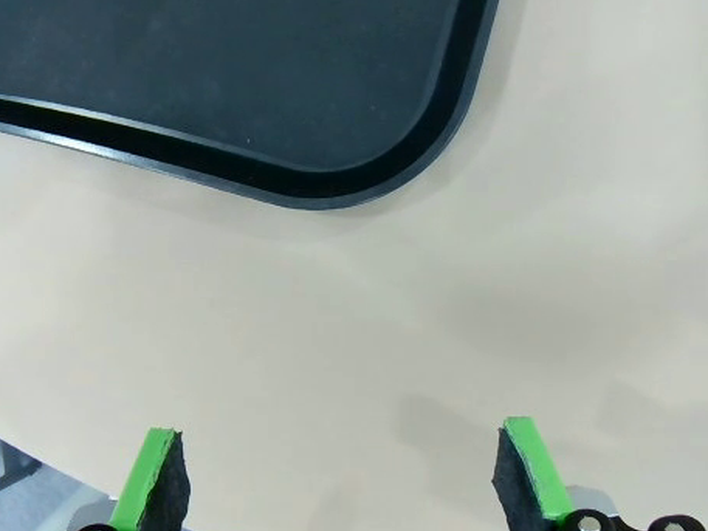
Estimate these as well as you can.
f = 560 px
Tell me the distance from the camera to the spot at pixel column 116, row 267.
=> Maybe 23.0 cm.
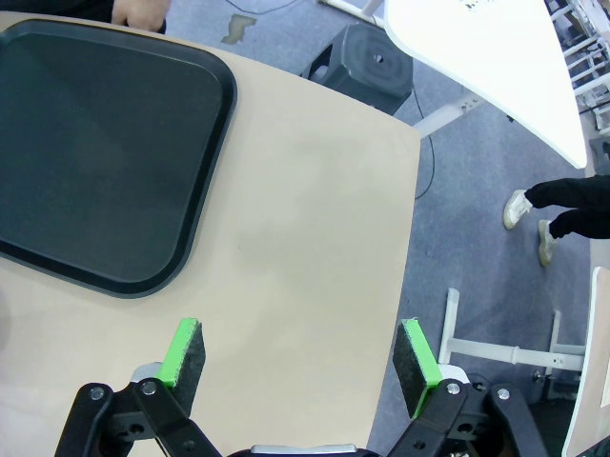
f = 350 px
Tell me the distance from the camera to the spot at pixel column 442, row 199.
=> Maybe 147.4 cm.
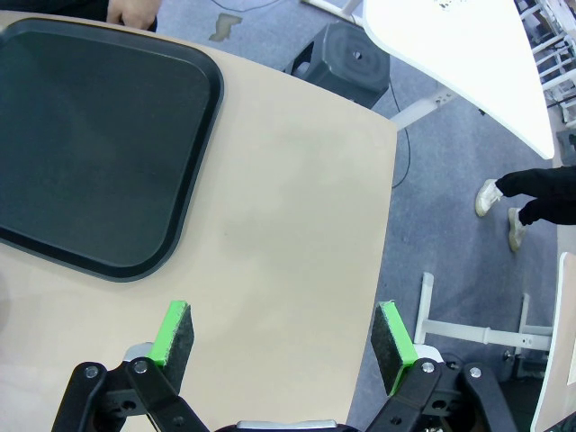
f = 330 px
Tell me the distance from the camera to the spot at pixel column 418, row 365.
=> Maybe 9.8 cm.
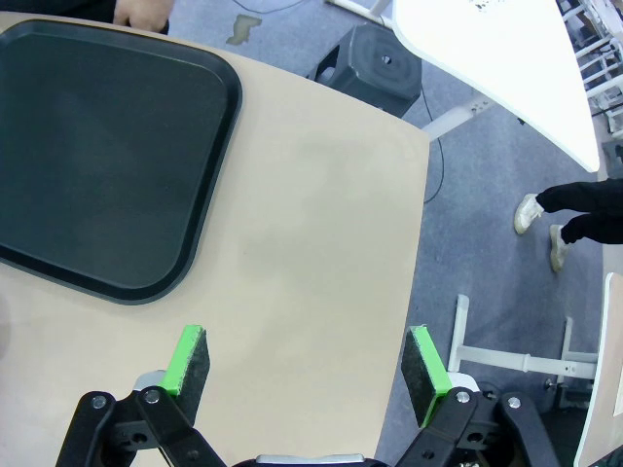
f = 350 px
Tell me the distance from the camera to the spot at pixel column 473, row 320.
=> Maybe 143.9 cm.
